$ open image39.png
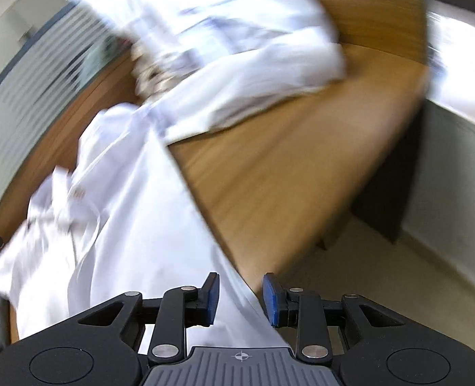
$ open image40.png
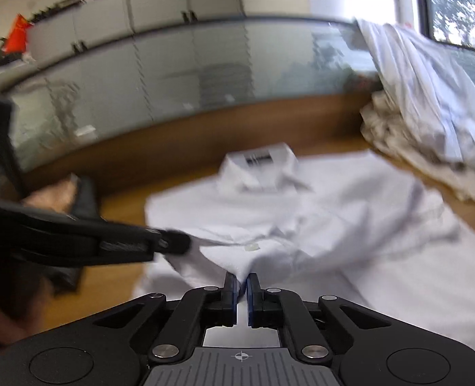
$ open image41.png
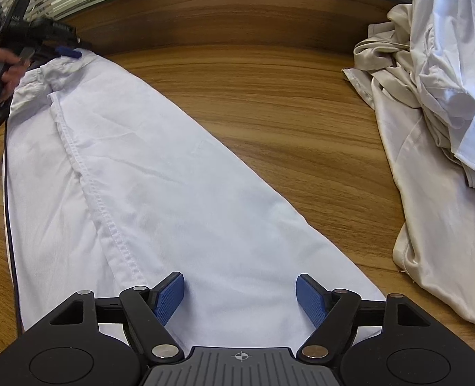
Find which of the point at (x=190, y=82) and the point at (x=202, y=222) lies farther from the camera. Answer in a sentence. It's the point at (x=190, y=82).
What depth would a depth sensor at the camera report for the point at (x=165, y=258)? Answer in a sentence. The camera is 16.4 cm from the point at (x=165, y=258).
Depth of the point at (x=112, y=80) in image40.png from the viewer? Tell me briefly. Maybe 47.0 cm.
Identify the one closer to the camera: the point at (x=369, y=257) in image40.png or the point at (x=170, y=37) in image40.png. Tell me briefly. the point at (x=369, y=257) in image40.png
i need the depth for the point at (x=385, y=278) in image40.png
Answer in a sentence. I'd estimate 24.5 cm.
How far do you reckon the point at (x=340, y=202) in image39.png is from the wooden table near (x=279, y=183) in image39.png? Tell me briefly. About 6.8 cm.
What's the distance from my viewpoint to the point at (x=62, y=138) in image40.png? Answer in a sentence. Its depth is about 48.1 cm.
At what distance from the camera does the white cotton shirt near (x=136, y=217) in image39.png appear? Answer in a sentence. Its depth is about 31.9 cm.
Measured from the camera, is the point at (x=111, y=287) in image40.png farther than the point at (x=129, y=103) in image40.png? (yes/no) No
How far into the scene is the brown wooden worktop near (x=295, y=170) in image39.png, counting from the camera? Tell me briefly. Maybe 26.9 cm.
